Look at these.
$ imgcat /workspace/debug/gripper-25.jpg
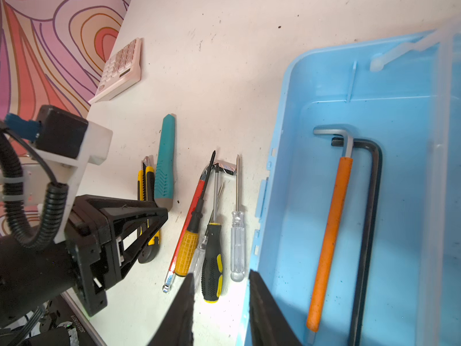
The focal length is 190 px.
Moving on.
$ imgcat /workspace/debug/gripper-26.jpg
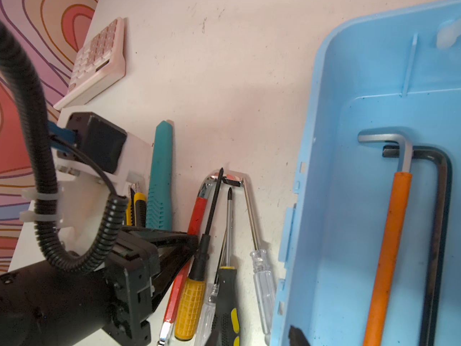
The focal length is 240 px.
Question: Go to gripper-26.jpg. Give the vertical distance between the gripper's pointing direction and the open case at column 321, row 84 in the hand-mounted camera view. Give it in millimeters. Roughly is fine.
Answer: 83 up

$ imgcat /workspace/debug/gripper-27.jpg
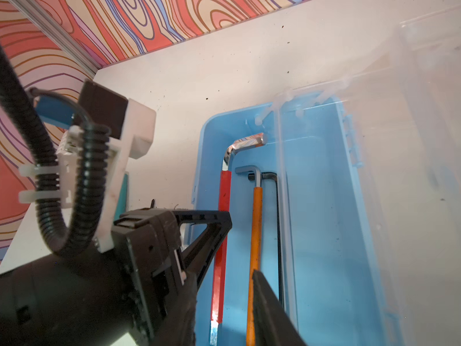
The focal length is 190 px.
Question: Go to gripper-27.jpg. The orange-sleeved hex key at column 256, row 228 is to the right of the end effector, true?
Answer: yes

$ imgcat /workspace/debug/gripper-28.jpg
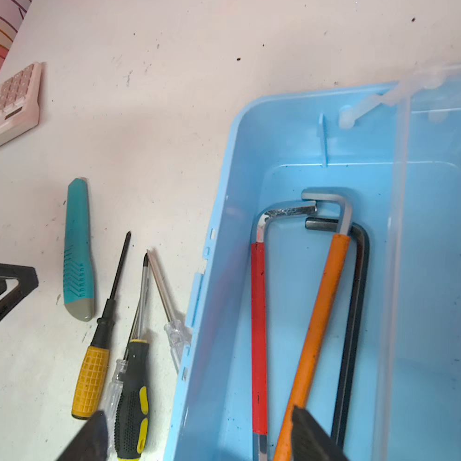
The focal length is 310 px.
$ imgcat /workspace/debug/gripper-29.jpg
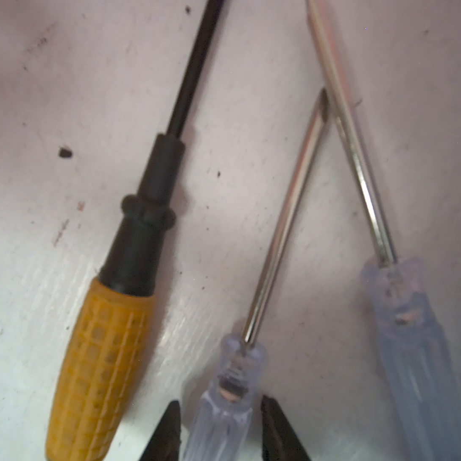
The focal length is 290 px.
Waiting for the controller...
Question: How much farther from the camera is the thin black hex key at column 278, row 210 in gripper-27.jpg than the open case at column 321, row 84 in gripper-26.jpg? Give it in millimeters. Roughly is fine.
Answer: 85

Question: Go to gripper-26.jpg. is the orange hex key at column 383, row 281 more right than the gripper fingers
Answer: yes

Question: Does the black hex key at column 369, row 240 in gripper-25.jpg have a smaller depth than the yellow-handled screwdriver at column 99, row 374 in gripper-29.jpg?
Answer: no

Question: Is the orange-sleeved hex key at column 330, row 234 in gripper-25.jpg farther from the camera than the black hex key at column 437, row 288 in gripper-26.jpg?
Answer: yes

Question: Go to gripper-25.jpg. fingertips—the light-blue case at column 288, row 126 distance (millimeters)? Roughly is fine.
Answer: 152

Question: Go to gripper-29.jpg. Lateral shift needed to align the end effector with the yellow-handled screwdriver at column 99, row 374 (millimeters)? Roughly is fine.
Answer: 32 to the left

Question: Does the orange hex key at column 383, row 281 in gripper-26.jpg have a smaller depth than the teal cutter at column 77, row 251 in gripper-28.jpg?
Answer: yes

